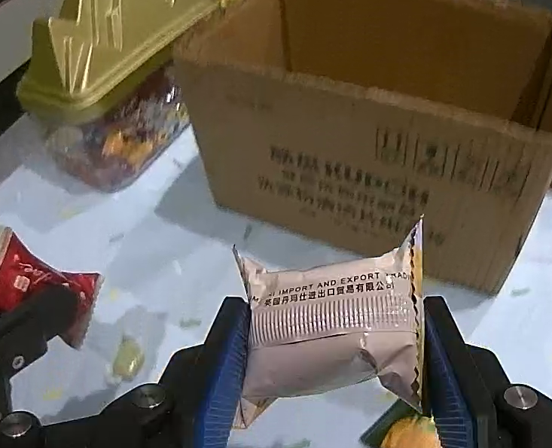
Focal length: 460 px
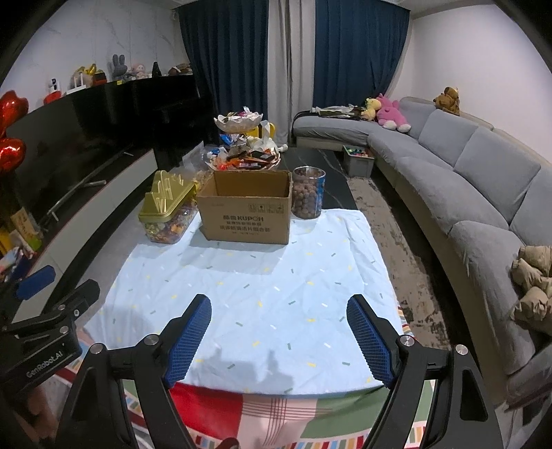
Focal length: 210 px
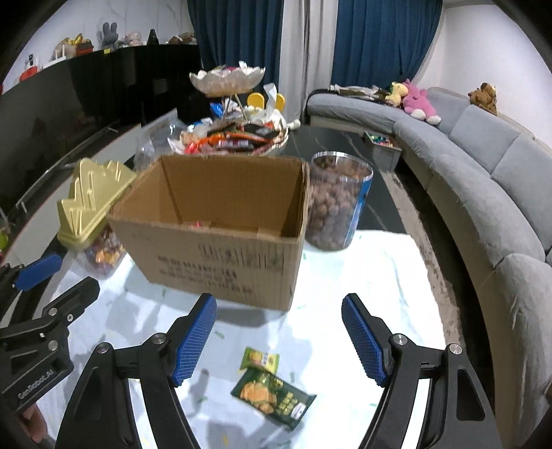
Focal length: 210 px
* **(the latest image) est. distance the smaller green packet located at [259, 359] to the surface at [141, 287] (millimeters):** 223
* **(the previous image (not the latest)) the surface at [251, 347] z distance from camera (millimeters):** 361
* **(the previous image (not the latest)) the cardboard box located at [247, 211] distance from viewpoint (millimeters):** 505
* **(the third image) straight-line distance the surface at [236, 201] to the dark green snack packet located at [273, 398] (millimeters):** 283
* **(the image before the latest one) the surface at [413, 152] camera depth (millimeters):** 1317
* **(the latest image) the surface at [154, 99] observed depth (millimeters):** 1159
